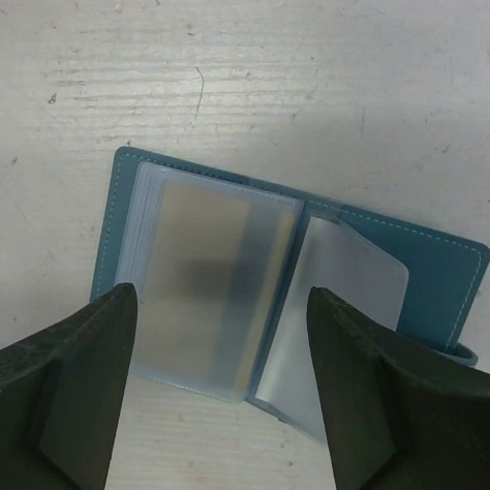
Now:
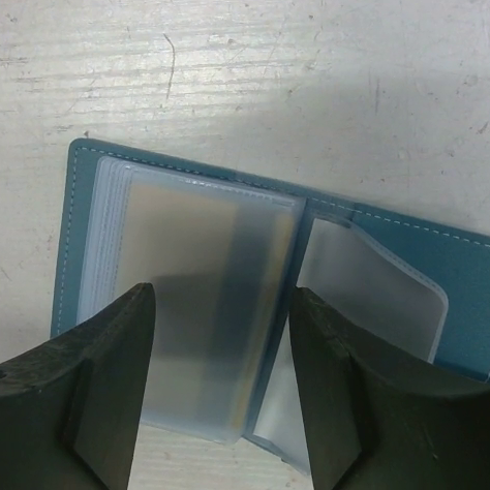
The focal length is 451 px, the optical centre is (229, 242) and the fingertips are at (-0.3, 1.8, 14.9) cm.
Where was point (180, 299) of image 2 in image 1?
[200, 280]
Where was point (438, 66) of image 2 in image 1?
[411, 100]
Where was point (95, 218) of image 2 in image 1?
[133, 211]
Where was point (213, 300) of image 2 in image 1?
[227, 281]
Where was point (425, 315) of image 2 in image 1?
[396, 296]
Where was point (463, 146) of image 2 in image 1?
[430, 163]
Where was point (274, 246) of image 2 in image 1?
[278, 238]
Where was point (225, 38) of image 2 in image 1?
[244, 72]
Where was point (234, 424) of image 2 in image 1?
[239, 387]
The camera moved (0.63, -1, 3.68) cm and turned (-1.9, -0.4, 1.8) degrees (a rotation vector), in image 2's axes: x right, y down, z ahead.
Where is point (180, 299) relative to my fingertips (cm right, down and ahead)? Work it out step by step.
Same point in image 1: (200, 280)
Lens distortion: small
Without the rotation = (200, 280) rotated by (1.9, 0.4, -1.8) degrees = (204, 266)
Disparity in y = 266 - 299 = -33 px
Pixels from centre = 266 - 242 = 24 px
Depth = (focal length · move down - pixels from centre · move ahead) / disparity = (451 · (-1) - 24 · 3.68) / (-33) = (-451 - 88.32) / (-33) = -539.32 / (-33) = 16.3 cm
Right of the camera = (x - centre x) · depth / focal length = (180 - 229) · 16.3 / 451 = -1.8 cm
Down from the camera = (y - centre y) · depth / focal length = (299 - 242) · 16.3 / 451 = 2.1 cm
From the fingertips = (right, down, depth) - fingertips = (-1.8, 2.1, 16.3) - (-0.3, 1.8, 14.9) = (-1.5, 0.3, 1.4) cm
Between the fingers? maybe
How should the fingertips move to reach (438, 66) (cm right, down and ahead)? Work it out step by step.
Same point in image 1: (411, 100)
Lens distortion: small
Without the rotation = (411, 100) rotated by (1.9, 0.4, -1.8) degrees = (412, 77)
Disparity in x = 412 - 438 = -26 px
Pixels from centre = 412 - 229 = 183 px
Depth = (focal length · move right - pixels from centre · move ahead) / disparity = (451 · 0.63 - 183 · 3.68) / (-26) = (284.13 - 673.44) / (-26) = -389.31 / (-26) = 15.0 cm
Right of the camera ≈ 7.1 cm
Down from the camera ≈ -5.9 cm
From the fingertips = (right, down, depth) - fingertips = (7.1, -5.9, 15.0) - (-0.3, 1.8, 14.9) = (7.4, -7.7, 0.1) cm
Between the fingers? no
